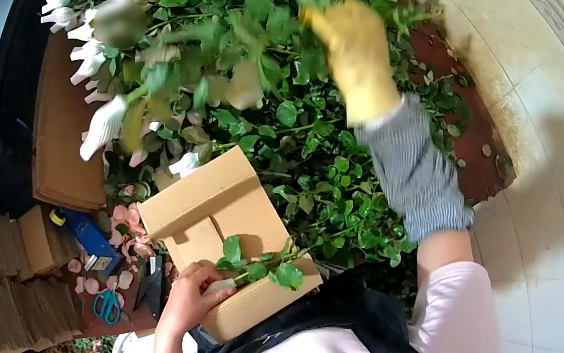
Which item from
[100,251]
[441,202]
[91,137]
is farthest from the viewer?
[100,251]

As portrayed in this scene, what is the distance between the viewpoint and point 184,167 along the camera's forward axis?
1.902ft

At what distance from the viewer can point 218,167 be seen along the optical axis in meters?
0.471

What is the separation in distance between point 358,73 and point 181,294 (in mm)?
393

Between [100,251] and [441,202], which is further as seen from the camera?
[100,251]

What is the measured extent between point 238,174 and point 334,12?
11.41 inches

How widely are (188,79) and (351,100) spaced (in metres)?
0.191

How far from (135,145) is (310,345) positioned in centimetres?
27.1

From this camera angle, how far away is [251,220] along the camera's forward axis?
1.637 ft

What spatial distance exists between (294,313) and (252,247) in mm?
149

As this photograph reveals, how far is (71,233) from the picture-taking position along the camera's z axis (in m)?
0.524

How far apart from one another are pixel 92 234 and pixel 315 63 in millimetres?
619

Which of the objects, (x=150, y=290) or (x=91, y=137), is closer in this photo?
(x=91, y=137)

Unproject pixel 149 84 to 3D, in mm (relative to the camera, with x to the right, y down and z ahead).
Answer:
(-129, -91, 245)

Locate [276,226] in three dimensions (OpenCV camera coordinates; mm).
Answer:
(-9, 89, 497)

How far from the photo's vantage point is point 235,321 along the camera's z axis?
41.7cm

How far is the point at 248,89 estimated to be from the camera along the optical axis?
0.254 metres

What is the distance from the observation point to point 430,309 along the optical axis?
22.7 centimetres

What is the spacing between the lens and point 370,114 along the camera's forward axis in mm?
323

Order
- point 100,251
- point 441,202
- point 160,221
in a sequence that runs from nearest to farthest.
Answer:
point 441,202 → point 160,221 → point 100,251

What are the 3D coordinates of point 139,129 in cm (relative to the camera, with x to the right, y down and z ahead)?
(-14.2, -4.7, 25.4)

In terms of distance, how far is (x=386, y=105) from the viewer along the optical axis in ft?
1.041
